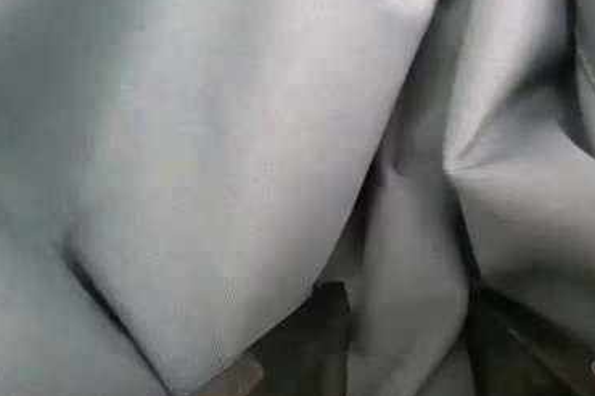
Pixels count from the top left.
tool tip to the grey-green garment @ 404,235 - 18 millimetres
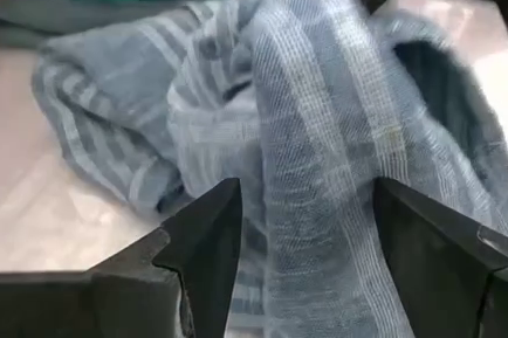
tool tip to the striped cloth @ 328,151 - 15 millimetres
